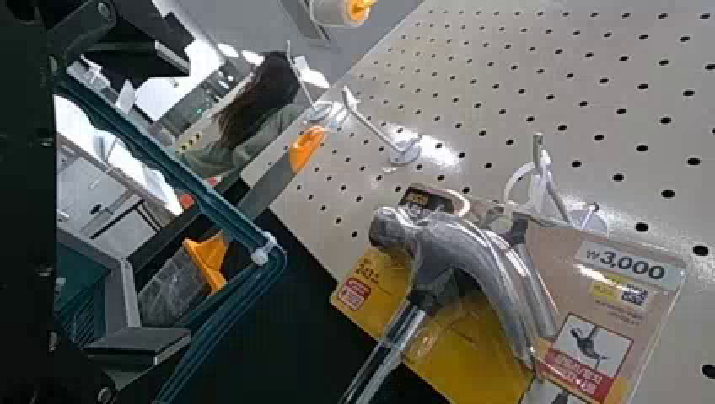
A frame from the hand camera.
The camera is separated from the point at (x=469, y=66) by 40.0 cm.
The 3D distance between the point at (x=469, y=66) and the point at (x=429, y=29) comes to 12.8 cm.
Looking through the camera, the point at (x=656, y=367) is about 18.2 cm away.
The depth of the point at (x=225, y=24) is 238.9 cm.
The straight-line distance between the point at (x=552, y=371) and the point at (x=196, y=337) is 18.3 cm.
